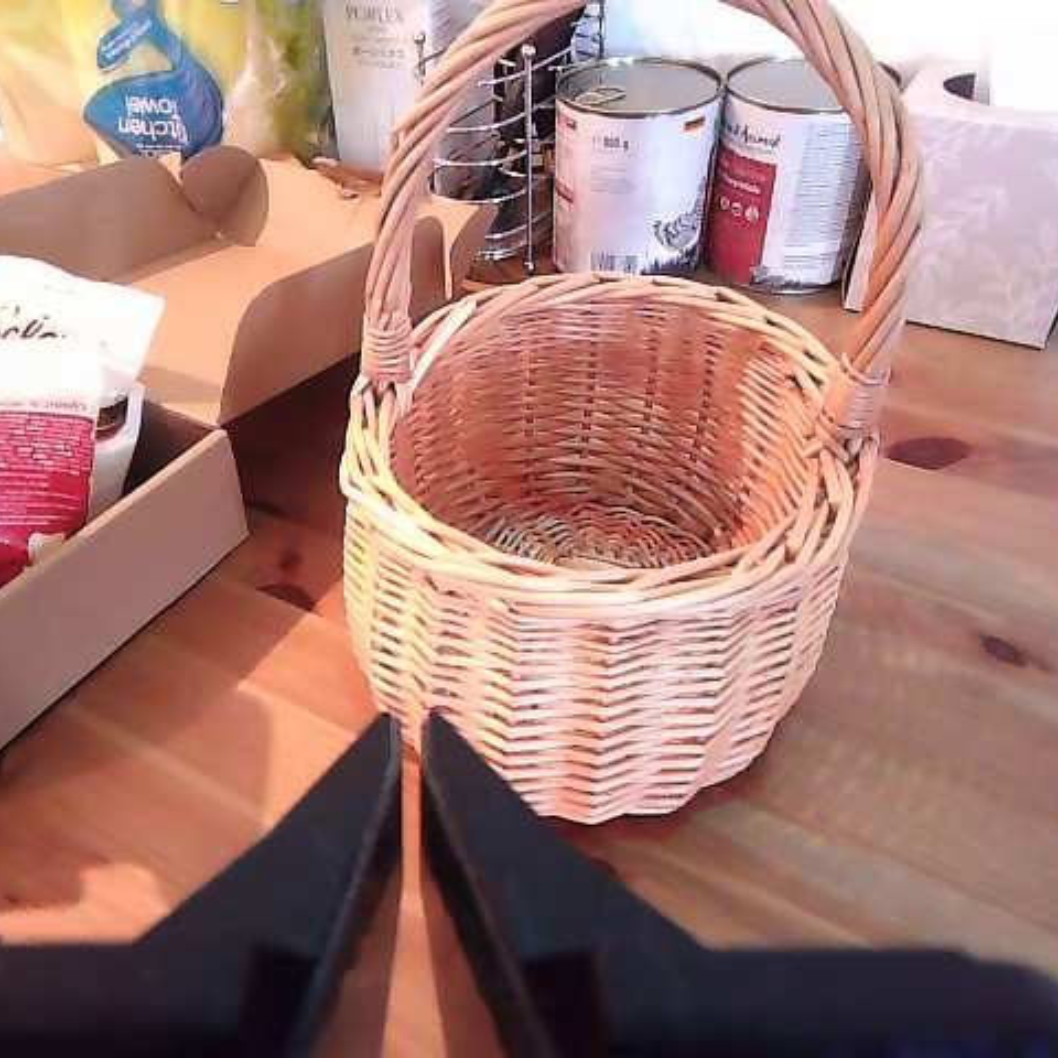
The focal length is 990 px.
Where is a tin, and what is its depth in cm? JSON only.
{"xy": [638, 166], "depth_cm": 60.4}
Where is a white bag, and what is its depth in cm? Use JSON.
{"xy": [54, 316], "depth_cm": 48.9}
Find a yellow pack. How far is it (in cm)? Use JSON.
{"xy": [164, 82], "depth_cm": 78.2}
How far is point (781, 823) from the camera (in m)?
0.362
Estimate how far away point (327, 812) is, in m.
0.100
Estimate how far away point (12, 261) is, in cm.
51.5
